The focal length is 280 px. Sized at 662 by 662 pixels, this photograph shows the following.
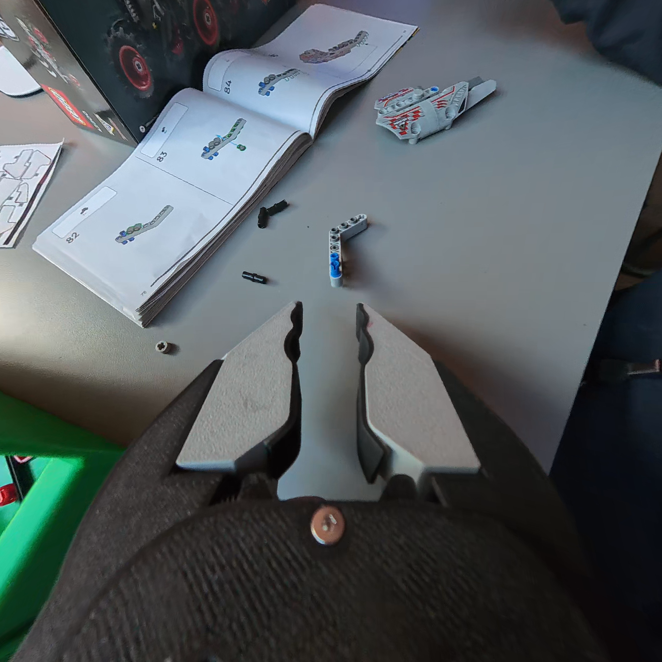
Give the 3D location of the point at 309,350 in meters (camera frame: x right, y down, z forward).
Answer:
(-0.013, 0.012, 0.169)

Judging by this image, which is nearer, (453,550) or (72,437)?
(453,550)

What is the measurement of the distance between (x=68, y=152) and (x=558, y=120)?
0.423m

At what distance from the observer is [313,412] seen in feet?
0.509

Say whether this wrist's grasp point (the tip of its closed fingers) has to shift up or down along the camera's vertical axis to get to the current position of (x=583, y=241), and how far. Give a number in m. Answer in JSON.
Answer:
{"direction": "up", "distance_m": 0.044}

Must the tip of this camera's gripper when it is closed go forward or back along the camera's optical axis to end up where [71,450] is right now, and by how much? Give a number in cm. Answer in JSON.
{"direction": "back", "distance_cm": 5.2}

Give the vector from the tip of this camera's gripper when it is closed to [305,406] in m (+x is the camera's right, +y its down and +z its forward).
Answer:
(-0.014, 0.058, 0.005)

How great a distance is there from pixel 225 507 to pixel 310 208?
20.1cm

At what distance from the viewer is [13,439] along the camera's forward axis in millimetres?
89

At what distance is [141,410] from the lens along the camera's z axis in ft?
0.531

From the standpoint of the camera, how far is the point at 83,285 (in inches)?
7.72

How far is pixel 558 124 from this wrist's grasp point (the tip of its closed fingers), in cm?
24.7

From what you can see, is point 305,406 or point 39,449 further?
point 305,406

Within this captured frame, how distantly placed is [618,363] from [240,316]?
23.1cm

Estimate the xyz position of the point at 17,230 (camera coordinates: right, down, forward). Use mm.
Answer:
(-248, -79, 219)

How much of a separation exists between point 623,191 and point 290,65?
29.0 centimetres

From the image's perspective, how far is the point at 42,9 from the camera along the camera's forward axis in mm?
164

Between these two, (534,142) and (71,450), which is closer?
(71,450)

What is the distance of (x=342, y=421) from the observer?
15.3 cm

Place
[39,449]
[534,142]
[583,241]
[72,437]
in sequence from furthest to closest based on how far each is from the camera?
[534,142], [583,241], [72,437], [39,449]

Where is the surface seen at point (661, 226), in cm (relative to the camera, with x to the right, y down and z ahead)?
(119.9, -37.9, 100.7)

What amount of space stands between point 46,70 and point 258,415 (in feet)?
1.063

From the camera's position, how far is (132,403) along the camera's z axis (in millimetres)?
163

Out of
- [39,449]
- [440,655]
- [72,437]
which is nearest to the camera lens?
[440,655]

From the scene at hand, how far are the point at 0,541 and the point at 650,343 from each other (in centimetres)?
30.9

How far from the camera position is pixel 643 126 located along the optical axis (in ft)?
0.709

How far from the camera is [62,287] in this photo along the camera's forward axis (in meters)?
0.197
